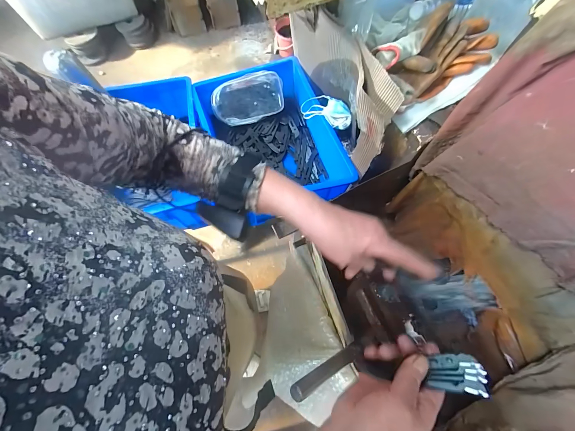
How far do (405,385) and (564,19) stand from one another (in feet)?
1.453

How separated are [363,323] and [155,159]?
388mm

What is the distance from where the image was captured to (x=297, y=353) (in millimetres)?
518

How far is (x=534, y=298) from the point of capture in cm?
34.9

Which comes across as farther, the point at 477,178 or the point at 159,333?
the point at 477,178

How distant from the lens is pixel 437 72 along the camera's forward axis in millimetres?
468

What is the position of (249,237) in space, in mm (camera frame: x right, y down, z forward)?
(-195, 113, 1362)

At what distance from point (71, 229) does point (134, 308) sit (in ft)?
0.197

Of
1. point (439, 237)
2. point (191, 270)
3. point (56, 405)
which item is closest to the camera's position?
point (56, 405)

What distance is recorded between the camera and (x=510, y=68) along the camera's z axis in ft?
1.169

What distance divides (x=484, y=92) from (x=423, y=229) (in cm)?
23.8

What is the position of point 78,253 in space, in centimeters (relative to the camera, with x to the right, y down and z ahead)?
(-12.2, 2.2, 15.4)

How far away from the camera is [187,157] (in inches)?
11.59

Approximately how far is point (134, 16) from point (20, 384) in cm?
237.1

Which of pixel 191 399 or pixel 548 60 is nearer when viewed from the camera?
pixel 191 399

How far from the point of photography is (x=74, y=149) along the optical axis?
0.198 m

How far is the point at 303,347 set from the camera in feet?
1.712

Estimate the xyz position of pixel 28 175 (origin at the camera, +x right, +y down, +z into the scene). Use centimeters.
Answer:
(-14.5, -2.3, 14.7)

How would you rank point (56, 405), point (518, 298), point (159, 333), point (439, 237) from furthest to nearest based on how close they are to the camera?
point (439, 237)
point (518, 298)
point (159, 333)
point (56, 405)

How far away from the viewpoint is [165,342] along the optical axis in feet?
0.570

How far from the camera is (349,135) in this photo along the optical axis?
0.713 metres

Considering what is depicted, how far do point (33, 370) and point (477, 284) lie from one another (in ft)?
1.715

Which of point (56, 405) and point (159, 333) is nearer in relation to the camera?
point (56, 405)
